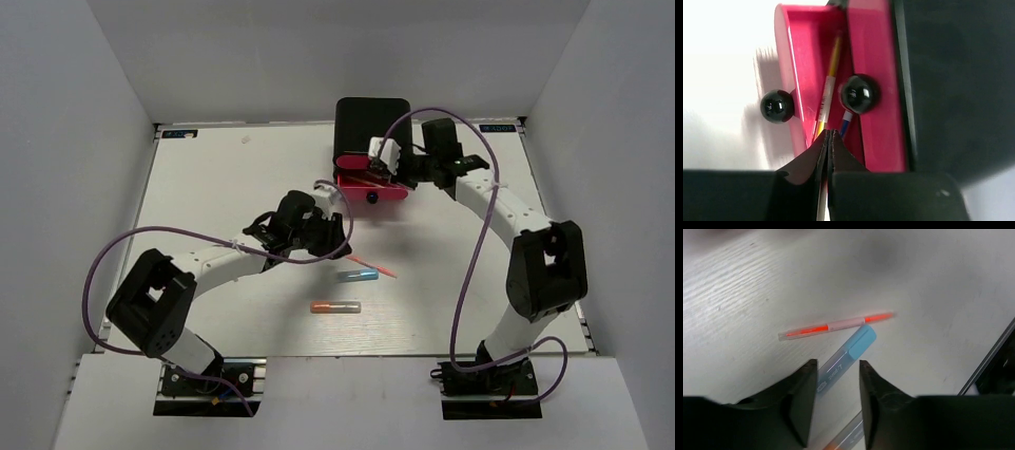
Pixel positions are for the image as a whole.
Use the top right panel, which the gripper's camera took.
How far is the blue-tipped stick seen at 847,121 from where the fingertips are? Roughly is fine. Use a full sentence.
The blue-tipped stick seen at 847,121 sits 93 mm from the gripper's fingertips.
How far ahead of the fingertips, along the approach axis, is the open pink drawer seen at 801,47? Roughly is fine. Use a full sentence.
The forward offset of the open pink drawer seen at 801,47 from the gripper's fingertips along the approach axis is 110 mm.
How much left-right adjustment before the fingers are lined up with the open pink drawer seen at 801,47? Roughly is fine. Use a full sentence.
The horizontal offset in the image from the tool tip to the open pink drawer seen at 801,47 is 34 mm left.
